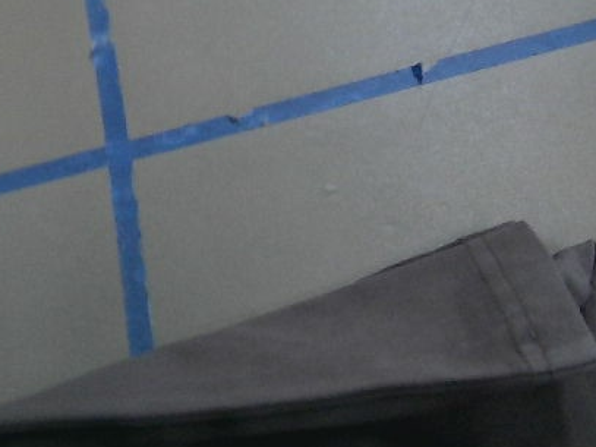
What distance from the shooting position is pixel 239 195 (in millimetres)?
272

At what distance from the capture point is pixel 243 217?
0.267m

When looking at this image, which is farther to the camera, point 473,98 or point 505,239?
point 473,98

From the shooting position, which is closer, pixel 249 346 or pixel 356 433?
pixel 356 433

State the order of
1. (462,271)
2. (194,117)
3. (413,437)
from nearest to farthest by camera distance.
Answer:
(413,437), (462,271), (194,117)

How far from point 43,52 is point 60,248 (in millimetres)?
100

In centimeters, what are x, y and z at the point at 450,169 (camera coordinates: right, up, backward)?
(6.0, 2.1, -26.2)

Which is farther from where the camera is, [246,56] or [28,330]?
[246,56]

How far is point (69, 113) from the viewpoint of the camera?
0.301 meters

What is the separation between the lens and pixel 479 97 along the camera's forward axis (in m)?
0.274

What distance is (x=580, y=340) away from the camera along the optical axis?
0.729 ft

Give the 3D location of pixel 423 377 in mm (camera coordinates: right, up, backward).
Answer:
(42, -52, -223)

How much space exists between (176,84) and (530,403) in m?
0.194

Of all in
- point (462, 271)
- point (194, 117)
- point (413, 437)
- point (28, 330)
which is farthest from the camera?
point (194, 117)

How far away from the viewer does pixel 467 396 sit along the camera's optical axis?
0.220 m

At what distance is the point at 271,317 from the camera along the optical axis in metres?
0.248

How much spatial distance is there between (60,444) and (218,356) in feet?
0.199

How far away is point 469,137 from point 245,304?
0.110 metres

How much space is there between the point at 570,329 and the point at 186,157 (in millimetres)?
163

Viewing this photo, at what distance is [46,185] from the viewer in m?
0.288

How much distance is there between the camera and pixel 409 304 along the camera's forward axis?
0.240 m

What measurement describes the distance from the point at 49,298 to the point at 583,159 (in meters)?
0.212

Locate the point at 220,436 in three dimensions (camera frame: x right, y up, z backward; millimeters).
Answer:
(-26, -72, -229)
